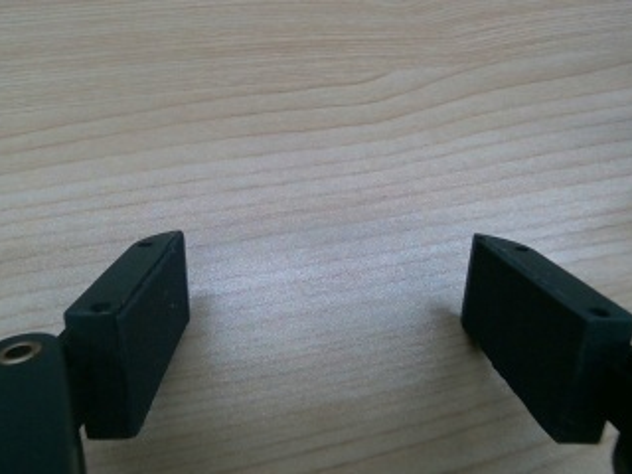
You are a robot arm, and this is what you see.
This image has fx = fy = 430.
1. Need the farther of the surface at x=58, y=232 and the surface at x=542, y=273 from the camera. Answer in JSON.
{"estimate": "surface at x=58, y=232"}
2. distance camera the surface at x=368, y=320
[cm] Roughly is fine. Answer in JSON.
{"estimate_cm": 11}
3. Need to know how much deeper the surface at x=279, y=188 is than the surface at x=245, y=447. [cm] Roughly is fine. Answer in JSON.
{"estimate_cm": 3}
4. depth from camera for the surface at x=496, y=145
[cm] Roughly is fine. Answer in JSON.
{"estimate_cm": 14}
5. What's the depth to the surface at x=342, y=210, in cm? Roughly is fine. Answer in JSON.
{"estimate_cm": 13}
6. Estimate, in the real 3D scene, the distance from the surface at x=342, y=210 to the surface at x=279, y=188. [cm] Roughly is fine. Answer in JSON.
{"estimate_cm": 2}
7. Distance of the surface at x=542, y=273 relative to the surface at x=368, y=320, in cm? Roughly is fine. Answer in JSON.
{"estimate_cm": 5}
